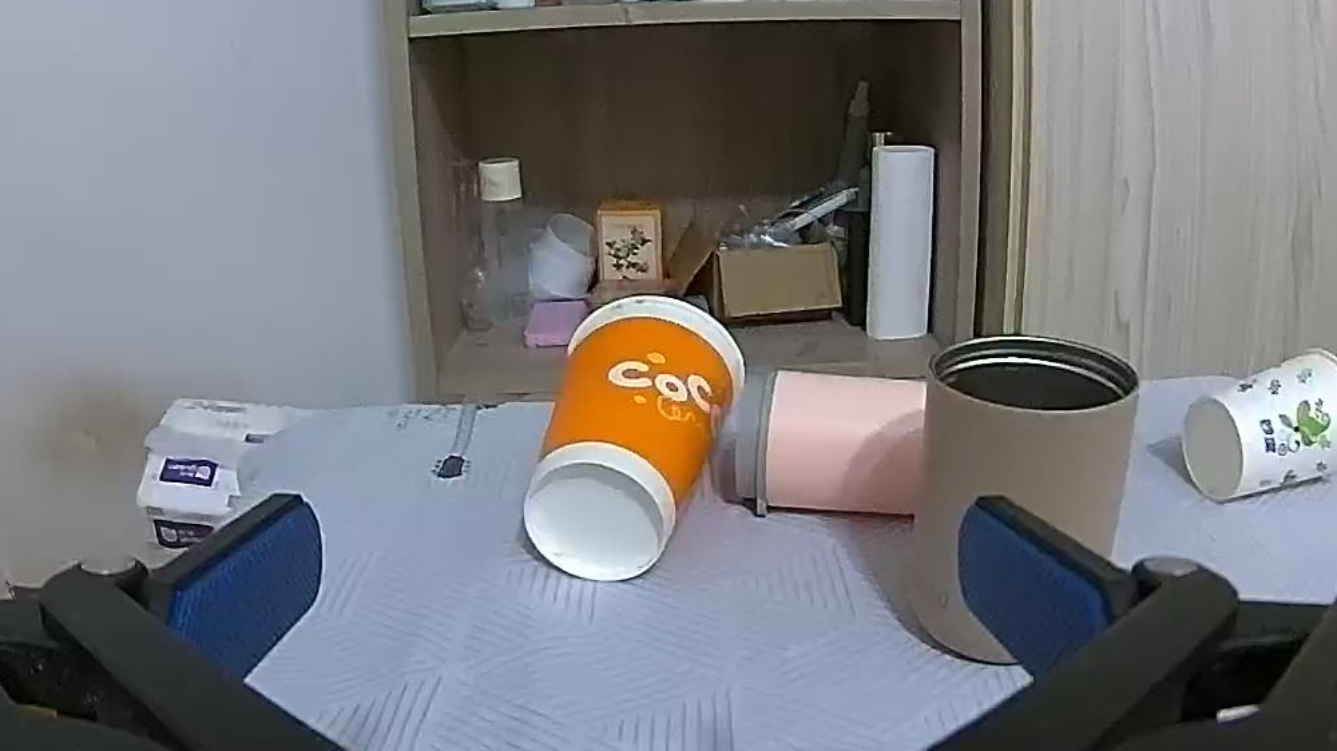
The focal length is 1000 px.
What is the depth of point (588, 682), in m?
0.342
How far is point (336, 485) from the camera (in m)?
0.498
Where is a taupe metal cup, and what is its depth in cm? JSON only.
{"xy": [1028, 420], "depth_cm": 30.3}
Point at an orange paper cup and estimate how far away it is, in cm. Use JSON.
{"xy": [650, 384], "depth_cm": 44.7}
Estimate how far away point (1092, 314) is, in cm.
80.4
